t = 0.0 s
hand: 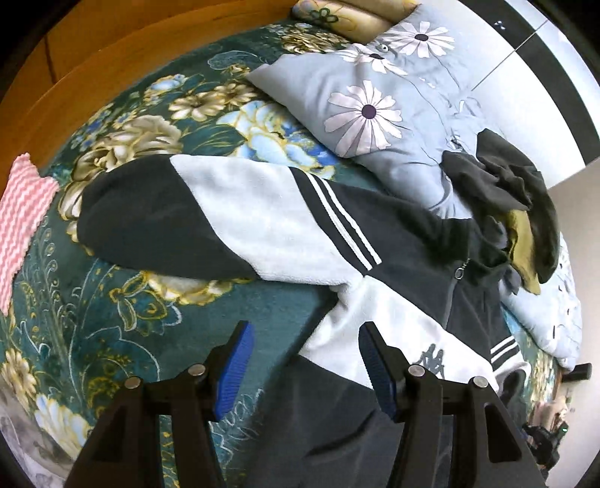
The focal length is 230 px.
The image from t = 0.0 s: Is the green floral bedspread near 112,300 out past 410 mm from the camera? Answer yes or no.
No.
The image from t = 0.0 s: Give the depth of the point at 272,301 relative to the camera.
240 mm.
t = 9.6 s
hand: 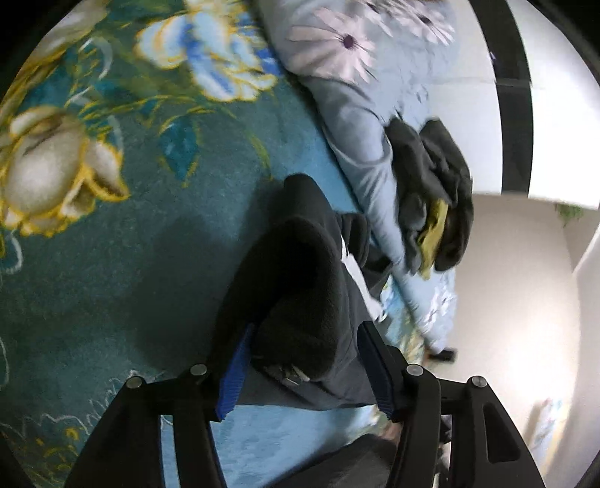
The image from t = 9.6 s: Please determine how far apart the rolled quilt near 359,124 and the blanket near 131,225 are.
287 mm.
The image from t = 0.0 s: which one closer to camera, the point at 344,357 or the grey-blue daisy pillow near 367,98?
The point at 344,357.
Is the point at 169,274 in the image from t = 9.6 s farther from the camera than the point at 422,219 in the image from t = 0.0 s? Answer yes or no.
No.
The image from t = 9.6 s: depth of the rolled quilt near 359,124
264 mm.
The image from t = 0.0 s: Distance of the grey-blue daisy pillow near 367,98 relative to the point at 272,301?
345 mm.
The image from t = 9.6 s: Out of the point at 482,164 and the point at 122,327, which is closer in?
The point at 122,327.
